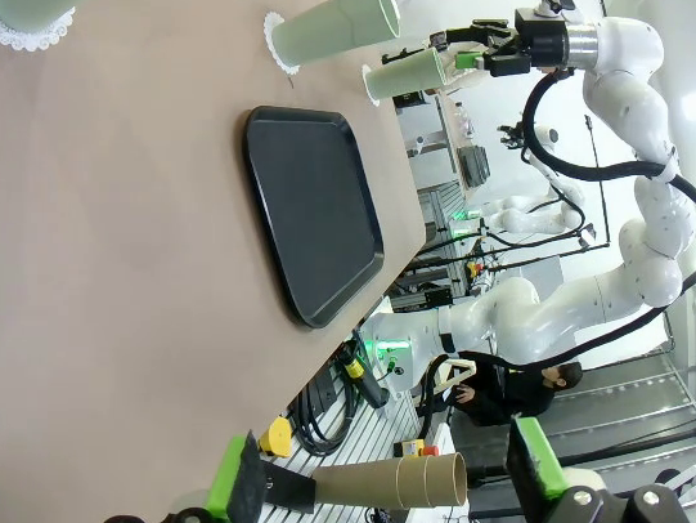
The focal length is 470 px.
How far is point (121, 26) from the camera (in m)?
0.30
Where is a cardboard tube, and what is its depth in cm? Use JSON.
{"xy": [444, 469], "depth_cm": 64.7}
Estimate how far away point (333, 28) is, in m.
0.55
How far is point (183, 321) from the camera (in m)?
0.33
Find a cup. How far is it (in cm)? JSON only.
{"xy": [359, 18], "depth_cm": 53.9}
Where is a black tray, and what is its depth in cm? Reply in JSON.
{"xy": [301, 157], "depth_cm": 59.5}
